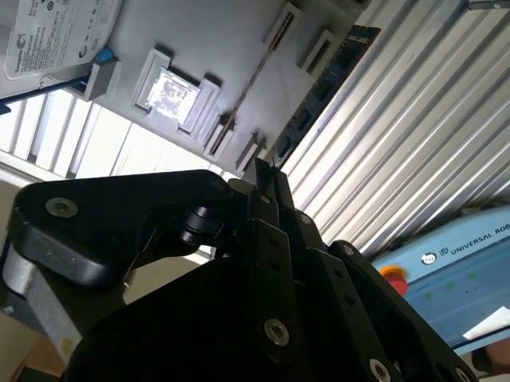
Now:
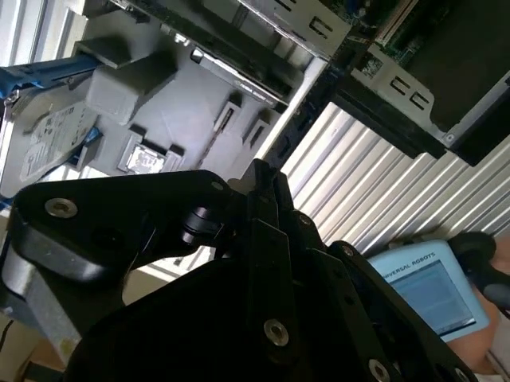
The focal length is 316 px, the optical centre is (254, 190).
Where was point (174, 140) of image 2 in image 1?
[209, 67]
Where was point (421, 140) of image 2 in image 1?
out of view
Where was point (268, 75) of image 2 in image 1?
out of view
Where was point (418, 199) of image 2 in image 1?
[503, 151]
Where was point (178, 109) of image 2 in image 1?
[217, 22]
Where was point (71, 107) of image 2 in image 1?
out of view
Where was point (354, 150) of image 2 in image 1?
[433, 84]
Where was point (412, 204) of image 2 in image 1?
[495, 159]
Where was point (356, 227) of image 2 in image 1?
[424, 188]
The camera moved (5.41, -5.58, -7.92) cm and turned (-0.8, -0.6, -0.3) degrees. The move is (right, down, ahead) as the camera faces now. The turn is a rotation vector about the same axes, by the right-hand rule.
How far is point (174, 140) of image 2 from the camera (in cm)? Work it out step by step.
In image 1: (209, 67)
Lens distortion: small
Without the rotation = (209, 67) rotated by (0.8, 0.6, 0.3) degrees = (213, 62)
Parallax in y = 62 - 140 = -78 px
Pixels from centre = 62 - 190 = -128 px
Depth = (focal length * move down - pixels from centre * move ahead) / parallax = (316 * (-5.58) - (-128) * (-7.92)) / (-78) = (-1763.28 - 1013.76) / (-78) = -2777.04 / (-78) = 35.6 cm
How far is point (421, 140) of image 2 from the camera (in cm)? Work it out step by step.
In image 1: out of view, so can't triangulate
Depth ≈ 20.1 cm
